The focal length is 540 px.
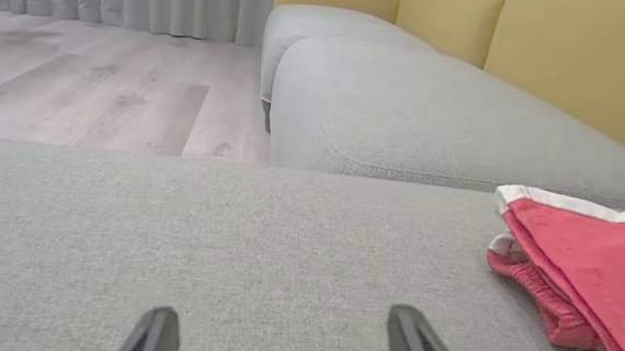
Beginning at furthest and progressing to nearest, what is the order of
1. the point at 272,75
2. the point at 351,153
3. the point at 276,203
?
the point at 272,75, the point at 351,153, the point at 276,203

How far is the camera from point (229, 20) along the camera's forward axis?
11.979ft

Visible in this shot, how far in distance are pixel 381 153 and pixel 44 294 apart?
511mm

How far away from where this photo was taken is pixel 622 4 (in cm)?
114.5

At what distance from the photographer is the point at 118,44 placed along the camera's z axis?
3.018 meters

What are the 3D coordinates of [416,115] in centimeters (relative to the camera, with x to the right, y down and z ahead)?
(14.9, -8.3, 81.9)

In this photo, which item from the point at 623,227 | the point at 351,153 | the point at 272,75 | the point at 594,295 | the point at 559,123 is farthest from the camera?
the point at 272,75

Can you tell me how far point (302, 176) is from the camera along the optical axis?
46.0cm

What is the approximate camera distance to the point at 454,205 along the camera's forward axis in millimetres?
444

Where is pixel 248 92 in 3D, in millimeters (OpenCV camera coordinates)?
(-280, -349, 2414)

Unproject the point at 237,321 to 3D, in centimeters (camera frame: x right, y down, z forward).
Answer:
(-3.6, 7.0, 24.8)

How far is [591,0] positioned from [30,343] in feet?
4.402

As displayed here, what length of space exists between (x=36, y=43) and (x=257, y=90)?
117.7cm

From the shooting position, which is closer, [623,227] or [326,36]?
[623,227]

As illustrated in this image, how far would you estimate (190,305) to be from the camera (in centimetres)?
25.5

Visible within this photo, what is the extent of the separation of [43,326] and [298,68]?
110.1cm

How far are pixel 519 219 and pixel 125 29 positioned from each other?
360.3 cm

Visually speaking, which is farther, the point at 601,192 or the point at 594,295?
the point at 601,192

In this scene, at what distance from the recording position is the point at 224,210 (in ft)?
1.194

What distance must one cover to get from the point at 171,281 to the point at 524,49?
4.711 ft

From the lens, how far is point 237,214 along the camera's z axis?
36.0cm

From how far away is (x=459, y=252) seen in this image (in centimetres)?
35.1
